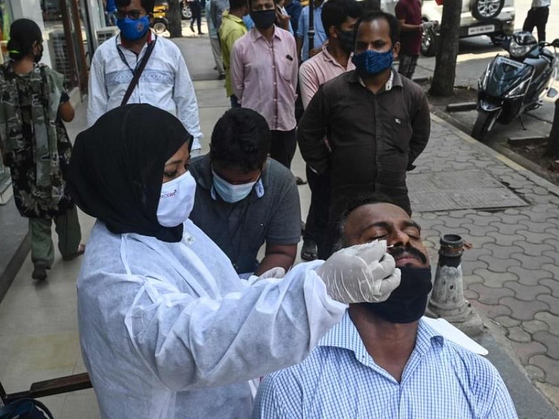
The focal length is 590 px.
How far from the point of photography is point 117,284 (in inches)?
45.5

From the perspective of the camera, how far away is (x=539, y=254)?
14.8 ft

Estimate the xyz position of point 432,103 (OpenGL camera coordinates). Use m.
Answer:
(2.31, 1.61, -9.16)

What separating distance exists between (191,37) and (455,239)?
16.3 meters

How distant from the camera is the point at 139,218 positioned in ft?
4.25

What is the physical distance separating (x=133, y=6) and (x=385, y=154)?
5.82ft

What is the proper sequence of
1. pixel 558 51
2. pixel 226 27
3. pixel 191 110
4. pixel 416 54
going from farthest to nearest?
pixel 558 51, pixel 416 54, pixel 226 27, pixel 191 110

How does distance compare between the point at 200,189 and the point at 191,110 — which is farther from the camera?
the point at 191,110

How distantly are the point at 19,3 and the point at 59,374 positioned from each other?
470 centimetres

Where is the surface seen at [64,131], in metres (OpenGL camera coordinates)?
(-1.38, 0.50, -3.65)

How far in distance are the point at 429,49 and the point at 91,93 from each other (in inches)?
408

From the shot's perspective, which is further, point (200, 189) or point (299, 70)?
point (299, 70)

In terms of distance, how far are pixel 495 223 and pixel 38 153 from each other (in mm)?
3634

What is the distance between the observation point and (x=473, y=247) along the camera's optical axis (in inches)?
182

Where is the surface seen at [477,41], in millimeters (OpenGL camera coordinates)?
(4448, 3805, -13676)

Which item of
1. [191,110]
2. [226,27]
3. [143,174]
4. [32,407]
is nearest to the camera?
[143,174]

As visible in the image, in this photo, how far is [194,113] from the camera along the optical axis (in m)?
3.83

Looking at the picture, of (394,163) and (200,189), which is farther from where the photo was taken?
(394,163)

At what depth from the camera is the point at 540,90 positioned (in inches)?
304

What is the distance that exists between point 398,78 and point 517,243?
211 cm

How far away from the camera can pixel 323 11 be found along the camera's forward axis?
425 cm

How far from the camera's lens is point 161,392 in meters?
1.22

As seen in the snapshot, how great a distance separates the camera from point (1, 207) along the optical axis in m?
4.82
